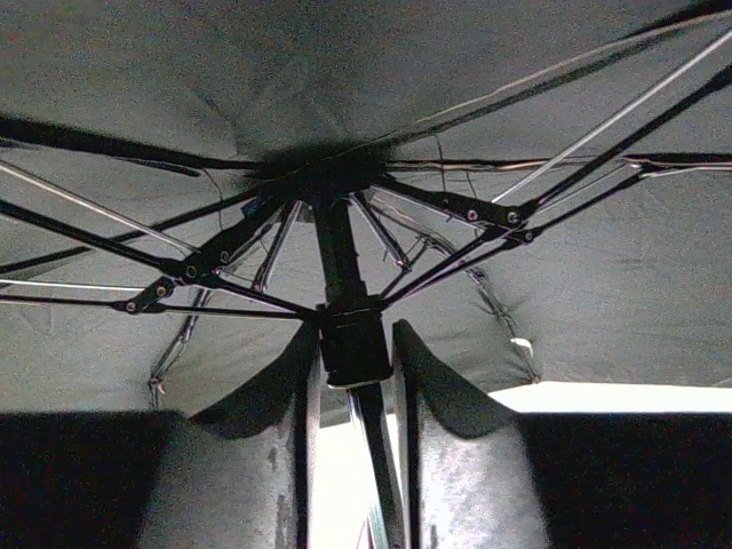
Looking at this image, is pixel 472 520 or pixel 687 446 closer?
pixel 687 446

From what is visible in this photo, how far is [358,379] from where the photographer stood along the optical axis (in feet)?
0.440

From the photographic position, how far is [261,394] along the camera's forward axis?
0.284ft

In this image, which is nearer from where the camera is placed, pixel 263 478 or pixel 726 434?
pixel 726 434

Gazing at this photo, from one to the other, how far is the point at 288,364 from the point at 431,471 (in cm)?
4.9

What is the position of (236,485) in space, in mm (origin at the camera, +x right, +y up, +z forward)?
(-15, -24, 52)

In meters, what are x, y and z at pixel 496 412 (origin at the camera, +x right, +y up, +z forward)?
(0.022, -0.023, 0.075)

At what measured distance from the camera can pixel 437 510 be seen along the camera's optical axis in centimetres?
6.5

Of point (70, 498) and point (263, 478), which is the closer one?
point (70, 498)

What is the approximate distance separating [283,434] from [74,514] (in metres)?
0.038

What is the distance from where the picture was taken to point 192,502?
4.1cm

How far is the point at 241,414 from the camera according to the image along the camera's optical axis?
2.95 inches

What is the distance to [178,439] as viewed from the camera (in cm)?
3.8

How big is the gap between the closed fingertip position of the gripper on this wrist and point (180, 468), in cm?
11.2

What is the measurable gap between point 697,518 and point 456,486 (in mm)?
28

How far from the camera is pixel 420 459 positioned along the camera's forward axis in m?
0.074

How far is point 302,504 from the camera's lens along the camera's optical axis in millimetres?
87

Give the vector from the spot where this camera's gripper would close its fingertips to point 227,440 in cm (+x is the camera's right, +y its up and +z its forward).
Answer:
(-1.1, 0.2, -10.7)

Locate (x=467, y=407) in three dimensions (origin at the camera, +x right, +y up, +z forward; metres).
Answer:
(0.018, -0.023, 0.078)

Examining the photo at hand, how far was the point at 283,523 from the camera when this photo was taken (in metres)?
0.071

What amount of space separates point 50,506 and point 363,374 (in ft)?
0.352

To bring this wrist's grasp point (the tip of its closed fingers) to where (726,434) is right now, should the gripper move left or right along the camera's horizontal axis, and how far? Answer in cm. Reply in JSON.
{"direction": "right", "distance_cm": 2.9}
